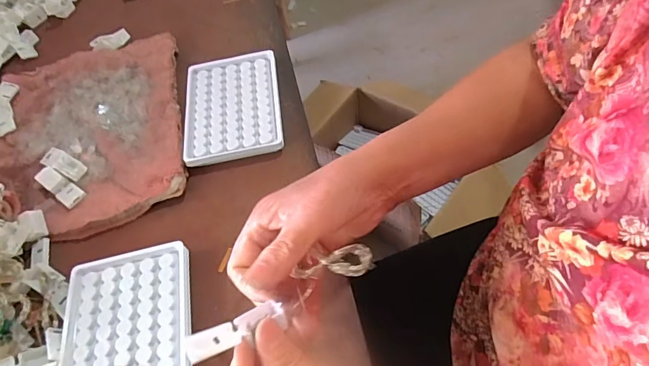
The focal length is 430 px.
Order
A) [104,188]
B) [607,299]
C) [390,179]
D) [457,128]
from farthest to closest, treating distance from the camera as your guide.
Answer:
[104,188] → [457,128] → [390,179] → [607,299]

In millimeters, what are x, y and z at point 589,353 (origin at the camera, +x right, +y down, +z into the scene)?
(142, 91, 228)

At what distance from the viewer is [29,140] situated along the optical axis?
1.471 feet

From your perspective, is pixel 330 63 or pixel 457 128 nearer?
pixel 457 128

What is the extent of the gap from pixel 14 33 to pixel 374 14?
1.309 metres

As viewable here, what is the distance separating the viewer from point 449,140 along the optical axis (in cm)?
31.5

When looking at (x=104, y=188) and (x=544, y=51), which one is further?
(x=104, y=188)

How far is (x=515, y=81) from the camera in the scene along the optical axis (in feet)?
1.102

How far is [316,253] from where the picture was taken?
26.8 centimetres

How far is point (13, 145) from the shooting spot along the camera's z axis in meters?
0.441

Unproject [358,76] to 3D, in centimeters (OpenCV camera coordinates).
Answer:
(11.6, -36.1, 144.5)

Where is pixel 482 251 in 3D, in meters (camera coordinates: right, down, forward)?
(0.166, 0.072, 0.450)

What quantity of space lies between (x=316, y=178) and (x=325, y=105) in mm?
941

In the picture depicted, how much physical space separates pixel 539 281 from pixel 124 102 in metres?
0.420

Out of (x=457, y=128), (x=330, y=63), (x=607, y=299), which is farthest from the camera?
(x=330, y=63)

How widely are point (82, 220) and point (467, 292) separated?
37.1cm

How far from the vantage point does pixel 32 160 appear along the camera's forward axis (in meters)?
0.435

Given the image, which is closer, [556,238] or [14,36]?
[556,238]

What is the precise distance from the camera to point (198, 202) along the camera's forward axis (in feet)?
1.277

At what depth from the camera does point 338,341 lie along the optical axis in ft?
1.001

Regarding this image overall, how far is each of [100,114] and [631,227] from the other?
1.491 feet

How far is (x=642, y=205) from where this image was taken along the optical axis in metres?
0.197

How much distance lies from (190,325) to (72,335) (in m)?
0.089
